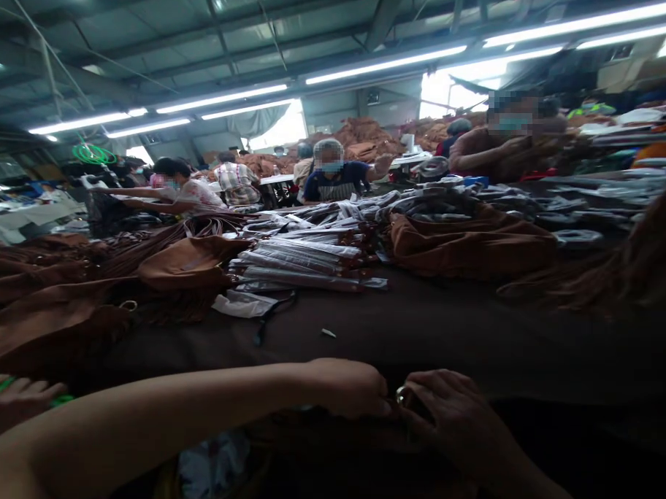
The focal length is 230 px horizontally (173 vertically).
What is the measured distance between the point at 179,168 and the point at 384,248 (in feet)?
4.88

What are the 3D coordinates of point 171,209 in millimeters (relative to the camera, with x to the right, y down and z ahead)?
(-1161, -377, 1484)

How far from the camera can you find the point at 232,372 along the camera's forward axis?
0.21 metres

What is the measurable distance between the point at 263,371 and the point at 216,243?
656 mm

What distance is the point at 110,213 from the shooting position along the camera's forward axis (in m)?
1.46

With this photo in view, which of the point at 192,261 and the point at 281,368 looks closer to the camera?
the point at 281,368

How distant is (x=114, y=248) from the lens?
3.048 feet

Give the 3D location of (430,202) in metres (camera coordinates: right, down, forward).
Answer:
(0.304, -0.198, 0.773)

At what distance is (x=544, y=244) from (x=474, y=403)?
465 millimetres

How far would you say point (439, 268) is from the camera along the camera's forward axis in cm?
55.3

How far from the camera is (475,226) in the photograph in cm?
63.5

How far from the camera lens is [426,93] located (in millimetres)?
7234

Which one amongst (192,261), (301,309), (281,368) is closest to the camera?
(281,368)

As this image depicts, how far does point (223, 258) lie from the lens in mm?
747

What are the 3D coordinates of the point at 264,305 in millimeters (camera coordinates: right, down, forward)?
(-156, 168, 505)

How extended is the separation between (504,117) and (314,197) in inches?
45.97

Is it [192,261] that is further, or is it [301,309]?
[192,261]

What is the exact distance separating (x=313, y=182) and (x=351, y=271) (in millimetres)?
1189

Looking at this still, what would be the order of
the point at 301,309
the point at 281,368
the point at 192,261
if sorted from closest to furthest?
the point at 281,368, the point at 301,309, the point at 192,261

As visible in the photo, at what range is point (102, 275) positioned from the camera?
0.71 metres

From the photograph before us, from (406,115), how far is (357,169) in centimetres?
845.9

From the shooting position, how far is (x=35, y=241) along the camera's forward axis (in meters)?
0.70
